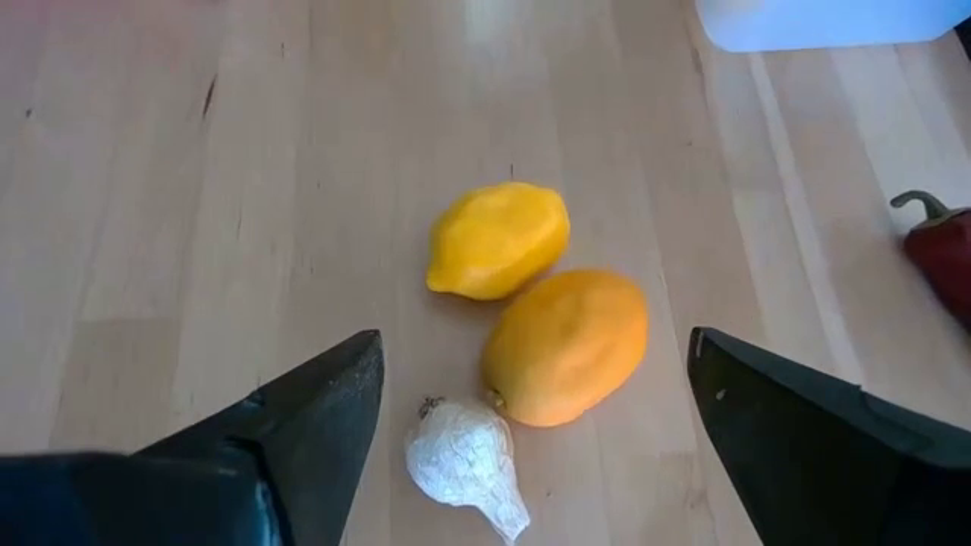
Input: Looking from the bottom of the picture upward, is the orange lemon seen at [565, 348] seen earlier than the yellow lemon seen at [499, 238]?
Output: Yes.
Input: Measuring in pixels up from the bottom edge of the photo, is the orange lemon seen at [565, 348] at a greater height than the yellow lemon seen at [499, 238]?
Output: No.
